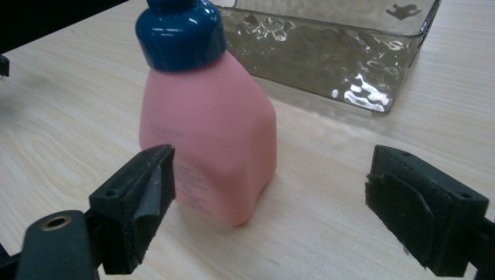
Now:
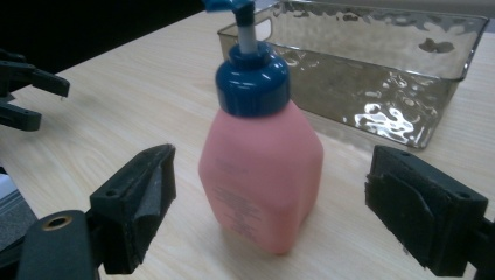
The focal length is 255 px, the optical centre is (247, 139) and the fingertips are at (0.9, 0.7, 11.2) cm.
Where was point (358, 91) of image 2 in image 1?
[322, 56]
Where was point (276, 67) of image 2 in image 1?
[206, 12]
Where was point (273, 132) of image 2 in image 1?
[208, 88]
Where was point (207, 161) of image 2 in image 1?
[143, 128]
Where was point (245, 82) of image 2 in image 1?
[169, 29]
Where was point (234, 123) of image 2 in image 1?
[164, 81]
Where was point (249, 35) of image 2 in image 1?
out of view
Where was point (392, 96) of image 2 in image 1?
[356, 59]
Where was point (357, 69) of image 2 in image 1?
[319, 32]
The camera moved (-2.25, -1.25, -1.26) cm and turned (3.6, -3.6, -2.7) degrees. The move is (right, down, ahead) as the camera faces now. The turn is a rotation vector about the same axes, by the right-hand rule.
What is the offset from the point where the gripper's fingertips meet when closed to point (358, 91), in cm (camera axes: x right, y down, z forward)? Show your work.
Match in image 1: (322, 56)
Lens distortion: small, but the shift is too small to rely on once the turn is undone
Depth by eye ≈ 24.3 cm
Right of the camera = (x − centre x) × depth / focal length = (358 − 247) × 24.3 / 255 = 10.6 cm
Down from the camera = (y − centre y) × depth / focal length = (91 − 139) × 24.3 / 255 = -4.6 cm
Offset = (right, down, depth) − fingertips = (10.6, -4.6, 24.3) − (0.9, 0.7, 11.2) = (9.7, -5.3, 13.1) cm
Between the fingers? no
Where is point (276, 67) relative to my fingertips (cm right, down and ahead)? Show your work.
Match in image 1: (206, 12)
Lens distortion: small
With the camera's turn undone = (206, 12) rotated by (-3.6, 3.6, 2.7) degrees = (229, 31)
Disparity in x = 229 − 276 = -47 px
Pixels from centre = 229 − 247 = -18 px
Depth = (focal length × move right − pixels from centre × move ahead) / disparity = (255 × (-2.25) − (-18) × (-1.26)) / (-47) = (-573.75 − 22.68) / (-47) = -596.43 / (-47) = 12.7 cm
Right of the camera = (x − centre x) × depth / focal length = (276 − 247) × 12.7 / 255 = 1.4 cm
Down from the camera = (y − centre y) × depth / focal length = (67 − 139) × 12.7 / 255 = -3.6 cm
Offset = (right, down, depth) − fingertips = (1.4, -3.6, 12.7) − (0.9, 0.7, 11.2) = (0.5, -4.3, 1.5) cm
Between the fingers? no
